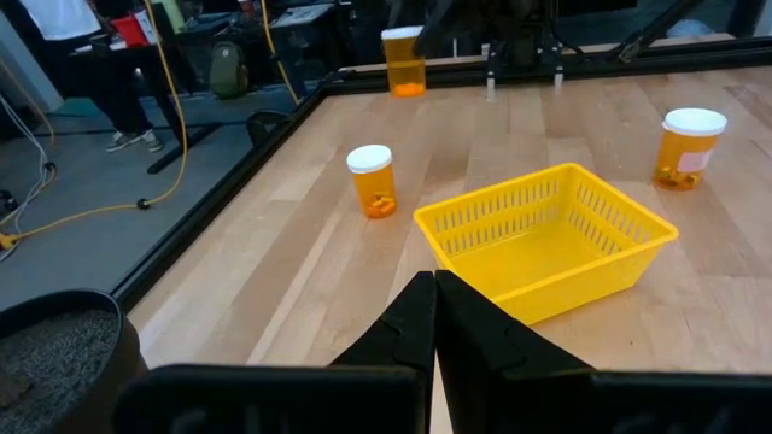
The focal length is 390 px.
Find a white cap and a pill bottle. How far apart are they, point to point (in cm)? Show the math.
White cap: at (697, 122), depth: about 34.2 cm
Pill bottle: at (368, 160), depth: about 37.8 cm
Offset across the image: about 29.5 cm
Depth offset = 37.8 - 34.2 = 3.6 cm
Distance = sqrt(offset across the image^2 + depth offset^2) = sqrt(29.5^2 + 3.6^2) = 29.7 cm
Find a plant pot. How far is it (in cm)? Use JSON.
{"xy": [70, 324], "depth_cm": 23.2}
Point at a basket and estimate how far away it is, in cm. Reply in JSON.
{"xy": [548, 240], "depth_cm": 34.2}
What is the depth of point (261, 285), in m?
0.353
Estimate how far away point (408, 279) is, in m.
0.332
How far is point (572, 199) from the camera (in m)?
0.335
